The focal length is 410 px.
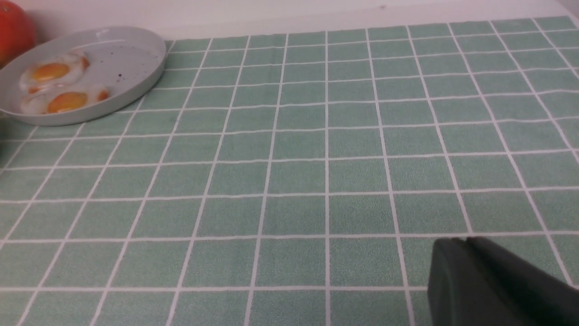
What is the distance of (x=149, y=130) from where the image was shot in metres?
0.395

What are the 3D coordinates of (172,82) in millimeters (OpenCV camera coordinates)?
(-139, -97, 456)

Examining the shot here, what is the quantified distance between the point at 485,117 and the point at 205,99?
0.886 feet

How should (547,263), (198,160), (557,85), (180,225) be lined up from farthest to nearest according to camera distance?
(557,85), (198,160), (180,225), (547,263)

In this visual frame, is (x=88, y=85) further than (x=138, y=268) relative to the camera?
Yes

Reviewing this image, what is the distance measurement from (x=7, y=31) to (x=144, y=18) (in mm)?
153

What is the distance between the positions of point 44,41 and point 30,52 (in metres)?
0.068

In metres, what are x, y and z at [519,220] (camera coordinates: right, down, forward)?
(0.151, 0.034, 0.281)

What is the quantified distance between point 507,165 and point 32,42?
54.3 cm

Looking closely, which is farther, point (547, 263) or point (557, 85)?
point (557, 85)

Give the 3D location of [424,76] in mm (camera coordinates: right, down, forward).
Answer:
(129, -96, 421)

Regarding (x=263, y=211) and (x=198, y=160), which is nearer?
(x=263, y=211)

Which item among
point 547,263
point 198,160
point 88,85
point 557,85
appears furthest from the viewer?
point 88,85

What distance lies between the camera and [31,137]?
403mm

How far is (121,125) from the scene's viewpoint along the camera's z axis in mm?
405

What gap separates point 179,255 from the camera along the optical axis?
285 mm

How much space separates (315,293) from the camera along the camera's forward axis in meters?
0.255

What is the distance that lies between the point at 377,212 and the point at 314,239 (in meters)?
0.052

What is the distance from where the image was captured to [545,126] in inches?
13.74

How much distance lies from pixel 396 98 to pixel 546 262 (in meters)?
0.199

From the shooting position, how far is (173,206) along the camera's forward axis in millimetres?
319

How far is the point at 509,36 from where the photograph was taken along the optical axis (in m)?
0.464

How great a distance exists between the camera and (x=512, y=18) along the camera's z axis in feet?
1.618
